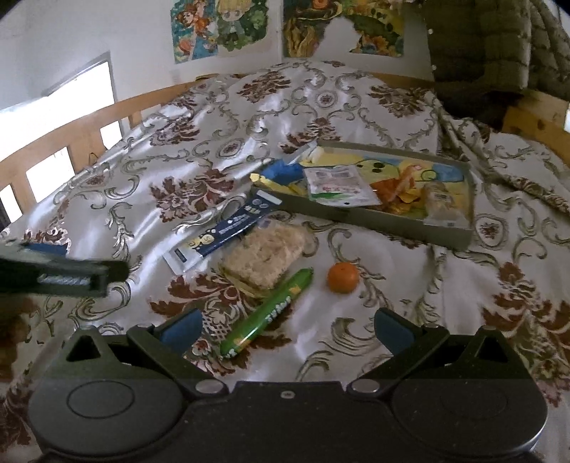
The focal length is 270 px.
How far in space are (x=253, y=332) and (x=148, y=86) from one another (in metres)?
1.506

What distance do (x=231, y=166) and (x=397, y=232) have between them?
376mm

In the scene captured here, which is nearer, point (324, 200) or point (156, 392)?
point (156, 392)

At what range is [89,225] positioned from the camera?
0.319m

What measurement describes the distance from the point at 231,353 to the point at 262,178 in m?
0.317

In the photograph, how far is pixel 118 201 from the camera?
0.379 meters

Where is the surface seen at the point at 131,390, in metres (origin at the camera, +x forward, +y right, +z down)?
(0.048, -0.037, 0.034)

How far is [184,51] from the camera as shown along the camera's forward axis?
0.999 metres

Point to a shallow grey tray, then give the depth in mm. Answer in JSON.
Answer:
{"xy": [385, 217], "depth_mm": 334}

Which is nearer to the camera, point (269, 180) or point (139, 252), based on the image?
point (139, 252)

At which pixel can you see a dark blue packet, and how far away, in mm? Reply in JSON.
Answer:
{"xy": [224, 229], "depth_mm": 348}

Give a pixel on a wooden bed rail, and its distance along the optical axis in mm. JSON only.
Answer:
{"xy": [71, 142], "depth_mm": 460}

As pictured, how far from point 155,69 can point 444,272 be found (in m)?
1.542

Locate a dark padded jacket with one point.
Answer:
(491,46)

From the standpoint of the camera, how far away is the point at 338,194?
36.7cm

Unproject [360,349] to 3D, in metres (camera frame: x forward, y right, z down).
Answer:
(0.233, 0.068, 0.098)

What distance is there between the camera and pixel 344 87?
66.8cm

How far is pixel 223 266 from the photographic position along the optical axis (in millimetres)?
316

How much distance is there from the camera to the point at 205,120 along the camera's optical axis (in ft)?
2.138

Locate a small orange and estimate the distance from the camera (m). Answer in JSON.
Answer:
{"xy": [342, 278], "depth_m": 0.284}

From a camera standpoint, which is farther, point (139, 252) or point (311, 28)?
point (311, 28)

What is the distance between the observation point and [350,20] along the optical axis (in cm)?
81.6

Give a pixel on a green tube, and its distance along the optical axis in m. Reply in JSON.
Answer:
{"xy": [269, 313], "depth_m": 0.261}
